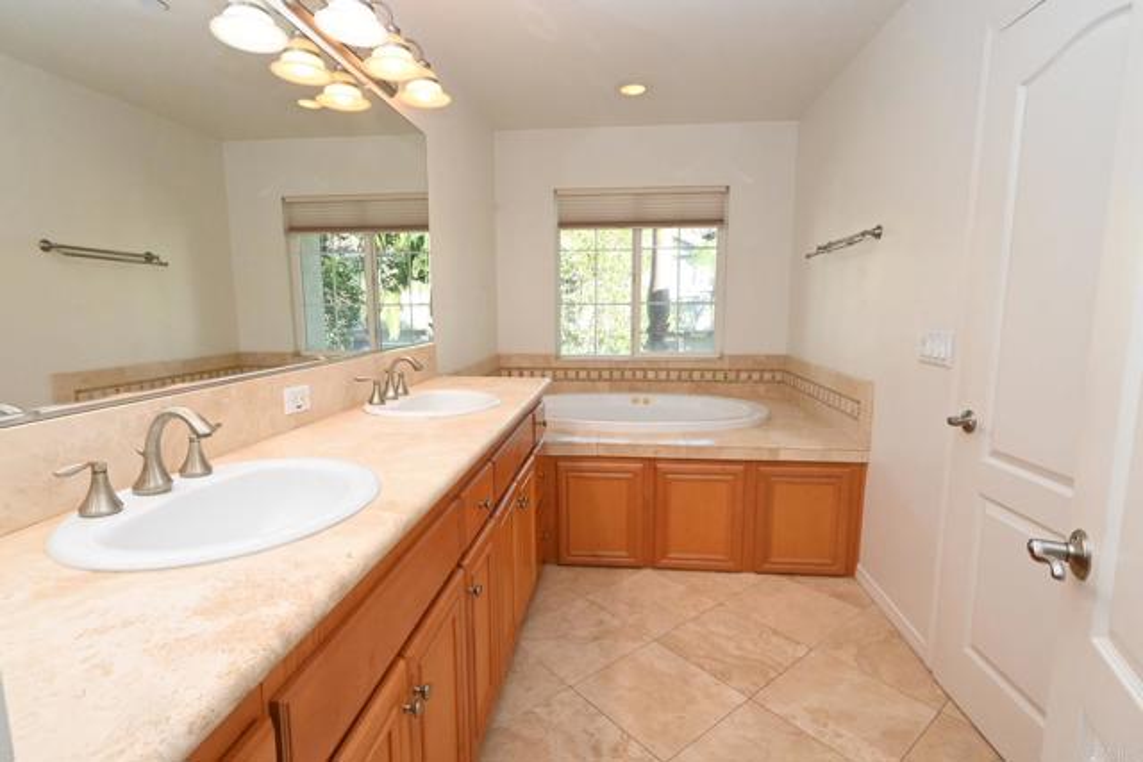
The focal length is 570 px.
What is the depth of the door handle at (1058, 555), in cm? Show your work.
Endpoints: (1027, 552), (1091, 552)
Physical size ≈ 9.1 cm
Size in pixels = 1091 - 1027 = 64 px
Depth = focal length * physical size / size in pixels = 570 * 9.1 / 64 = 81.0 cm
